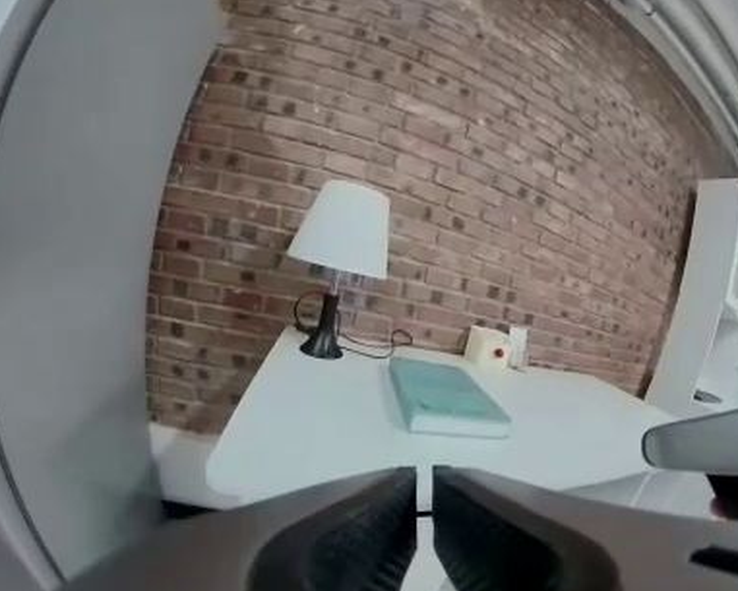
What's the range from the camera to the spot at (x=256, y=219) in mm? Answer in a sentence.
The spot at (x=256, y=219) lies at roughly 730 mm from the camera.

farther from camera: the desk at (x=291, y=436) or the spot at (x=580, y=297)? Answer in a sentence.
Comparing the spot at (x=580, y=297) and the desk at (x=291, y=436), the more distant object is the spot at (x=580, y=297).

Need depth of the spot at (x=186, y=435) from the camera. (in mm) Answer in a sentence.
Along the camera's viewing axis, the spot at (x=186, y=435) is 759 mm out.

